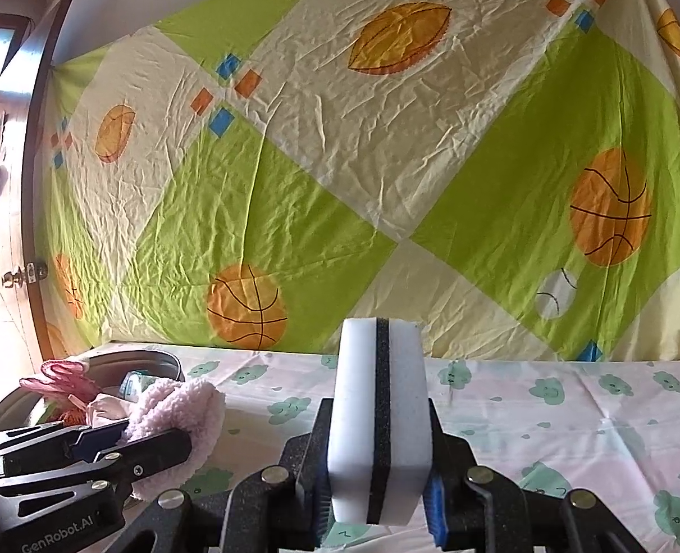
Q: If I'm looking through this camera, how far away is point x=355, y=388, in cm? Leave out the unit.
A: 9.3
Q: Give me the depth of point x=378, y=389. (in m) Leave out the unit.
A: 0.092
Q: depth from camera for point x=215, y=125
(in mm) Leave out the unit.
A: 484
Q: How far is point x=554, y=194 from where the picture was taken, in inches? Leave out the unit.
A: 15.0
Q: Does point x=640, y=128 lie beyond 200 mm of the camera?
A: yes
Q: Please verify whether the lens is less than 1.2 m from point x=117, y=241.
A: yes
